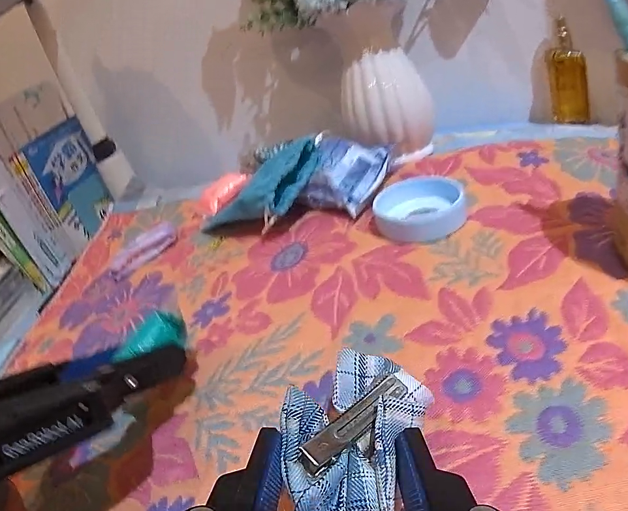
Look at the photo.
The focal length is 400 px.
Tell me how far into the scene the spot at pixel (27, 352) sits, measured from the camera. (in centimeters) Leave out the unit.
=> 35.3
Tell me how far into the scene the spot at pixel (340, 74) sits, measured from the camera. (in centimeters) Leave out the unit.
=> 47.2
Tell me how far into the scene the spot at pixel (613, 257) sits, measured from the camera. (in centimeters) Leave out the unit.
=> 19.3
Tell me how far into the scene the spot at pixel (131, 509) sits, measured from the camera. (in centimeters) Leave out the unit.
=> 15.9
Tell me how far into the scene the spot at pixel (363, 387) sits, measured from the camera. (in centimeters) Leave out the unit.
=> 13.5
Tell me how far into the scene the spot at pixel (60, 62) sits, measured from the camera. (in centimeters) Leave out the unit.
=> 44.9
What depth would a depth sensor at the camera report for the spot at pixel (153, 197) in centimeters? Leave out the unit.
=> 54.6
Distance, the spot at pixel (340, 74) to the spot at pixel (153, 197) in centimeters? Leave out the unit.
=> 30.4
